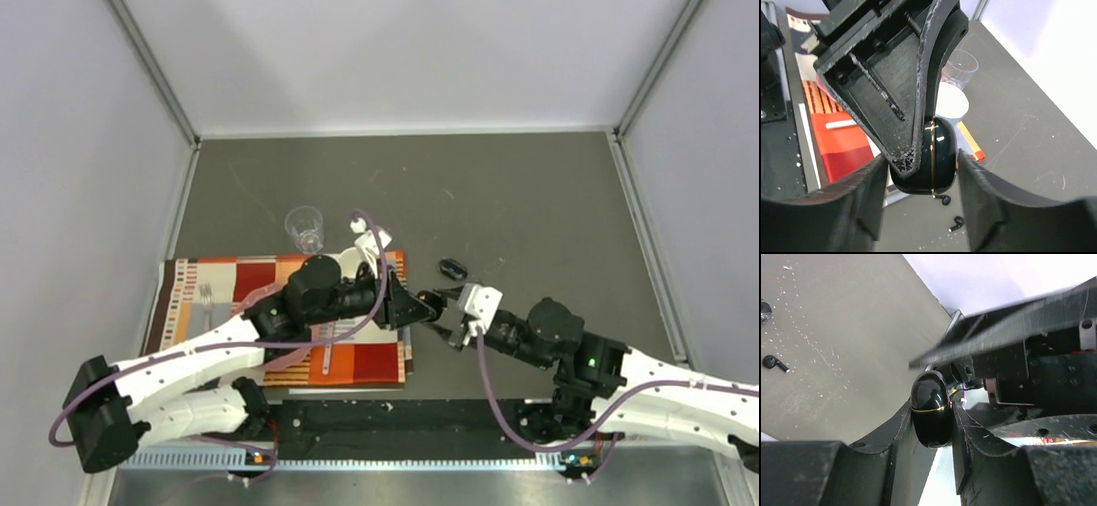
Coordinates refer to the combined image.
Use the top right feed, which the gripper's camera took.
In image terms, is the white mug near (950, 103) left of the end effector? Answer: No.
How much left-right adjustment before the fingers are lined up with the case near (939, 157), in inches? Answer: 0.4 in right.
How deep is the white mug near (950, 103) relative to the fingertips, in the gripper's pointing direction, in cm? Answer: 19.8 cm.
